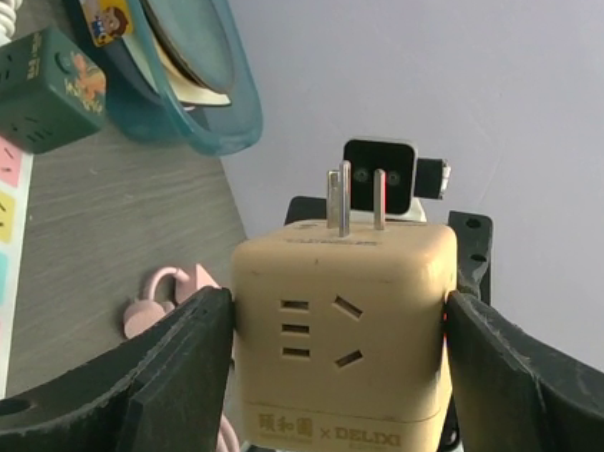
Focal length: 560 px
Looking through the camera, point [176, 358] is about 10.7 cm away.
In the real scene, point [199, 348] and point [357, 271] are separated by 3.9 cm, point to point.
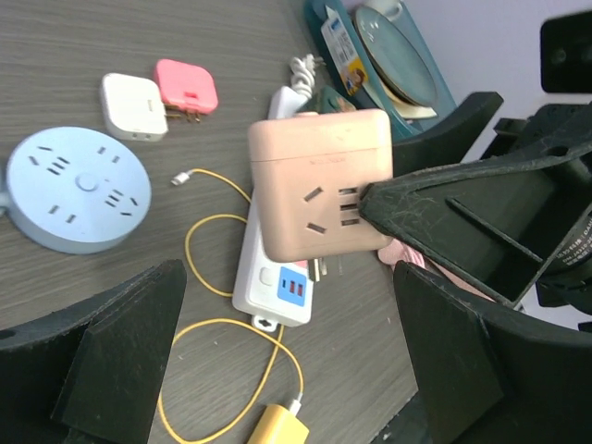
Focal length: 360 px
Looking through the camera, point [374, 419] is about 41.0 cm away.
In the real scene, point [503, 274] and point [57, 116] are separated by 36.0 cm, point to point.
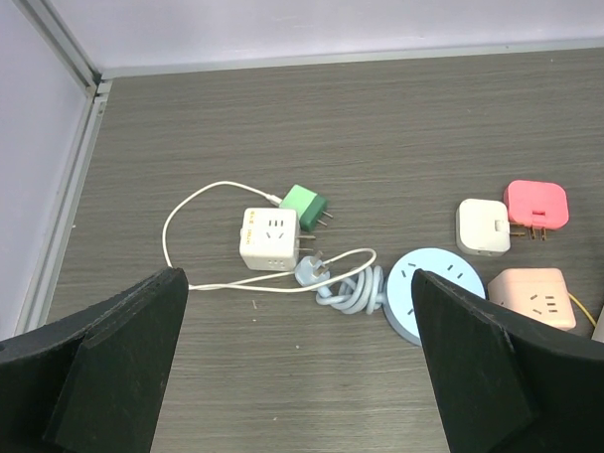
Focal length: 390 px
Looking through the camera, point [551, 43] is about 57.6 cm away.
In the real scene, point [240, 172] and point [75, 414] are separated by 45.1 cm, point to point.
